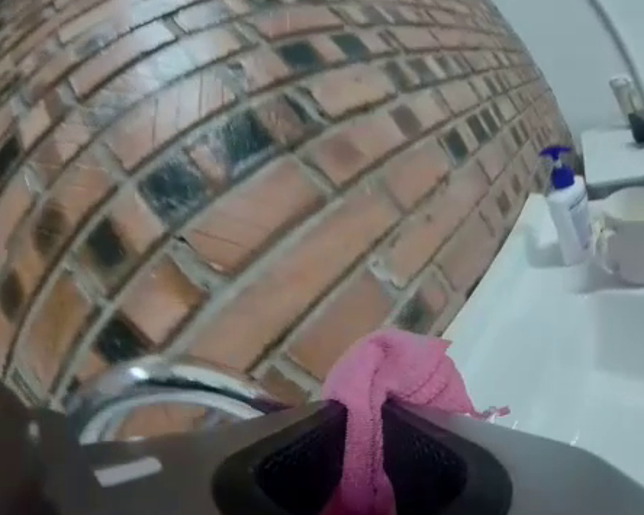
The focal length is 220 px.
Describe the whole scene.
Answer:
A gripper at the bottom of the view is pinching a pink cloth, with a curved, shiny metal piece next to it. Behind it is a wall of reddish-brown bricks with some dark patches, which looks bent by the wide-angle lens. On the right is a glossy white surface holding a white bottle with a blue pump and a pale cup-like container.
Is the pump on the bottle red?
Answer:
No, it's blue.
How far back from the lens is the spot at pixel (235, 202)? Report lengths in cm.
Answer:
17.5cm
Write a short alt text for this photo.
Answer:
A gripper holds a pink cloth in front of a brick wall, beside a white basin or counter.
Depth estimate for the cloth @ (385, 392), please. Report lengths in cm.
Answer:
8.8cm
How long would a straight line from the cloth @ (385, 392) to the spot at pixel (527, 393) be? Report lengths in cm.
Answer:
18.3cm
